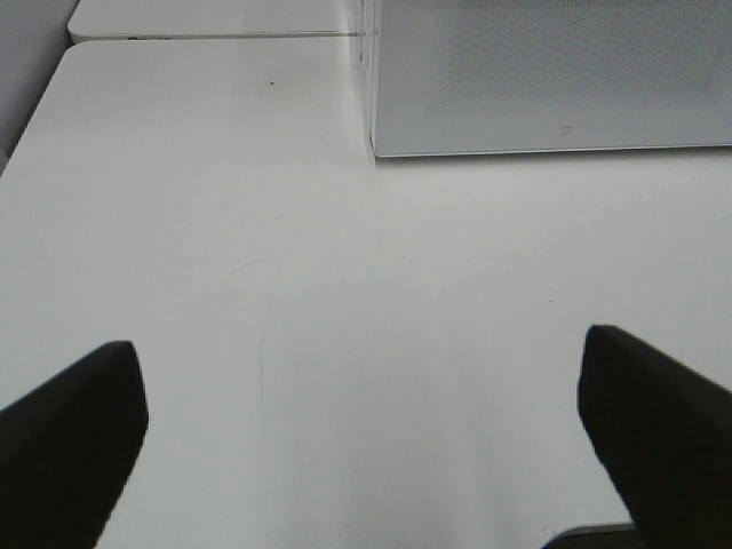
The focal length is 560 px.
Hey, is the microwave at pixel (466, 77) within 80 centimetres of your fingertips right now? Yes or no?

Yes

